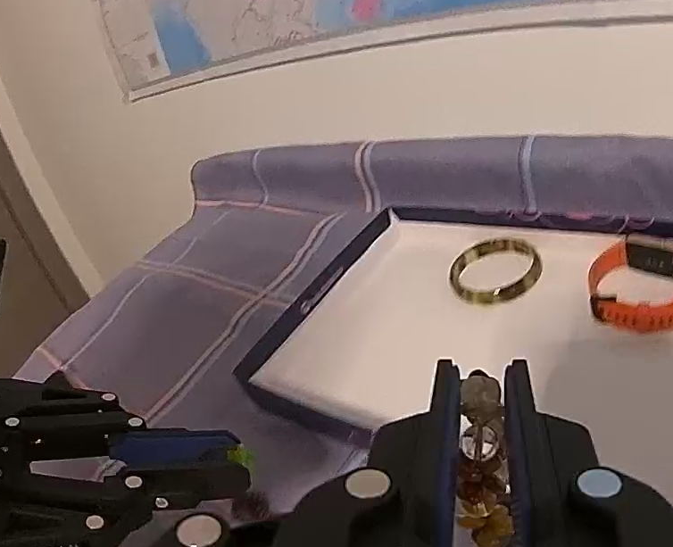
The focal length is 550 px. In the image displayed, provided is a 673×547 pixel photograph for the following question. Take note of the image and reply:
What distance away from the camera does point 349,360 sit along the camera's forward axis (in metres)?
0.353

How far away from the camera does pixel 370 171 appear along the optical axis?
0.527m

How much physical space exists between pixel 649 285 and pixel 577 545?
278 millimetres

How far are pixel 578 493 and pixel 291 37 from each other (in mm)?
536

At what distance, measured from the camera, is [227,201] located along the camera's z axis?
710 millimetres

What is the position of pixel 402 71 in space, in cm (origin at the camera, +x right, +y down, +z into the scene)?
(5.4, -18.0, 46.5)

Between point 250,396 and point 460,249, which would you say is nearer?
point 250,396

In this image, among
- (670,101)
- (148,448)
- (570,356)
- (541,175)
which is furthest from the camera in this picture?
(541,175)

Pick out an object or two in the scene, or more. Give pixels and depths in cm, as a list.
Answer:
- tray (652, 423): 22.4 cm

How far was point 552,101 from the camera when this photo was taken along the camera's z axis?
1.284ft

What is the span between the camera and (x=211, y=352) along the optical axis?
42.0 cm

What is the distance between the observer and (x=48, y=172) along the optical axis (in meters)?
1.361

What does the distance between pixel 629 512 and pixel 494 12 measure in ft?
1.307

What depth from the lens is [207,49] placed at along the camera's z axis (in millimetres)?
619

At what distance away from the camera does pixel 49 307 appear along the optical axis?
1.471 metres

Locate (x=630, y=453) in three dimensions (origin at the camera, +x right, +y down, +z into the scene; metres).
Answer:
(0.131, 0.087, 0.218)

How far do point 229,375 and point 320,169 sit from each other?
0.265m

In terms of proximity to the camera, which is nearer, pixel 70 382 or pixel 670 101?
pixel 670 101
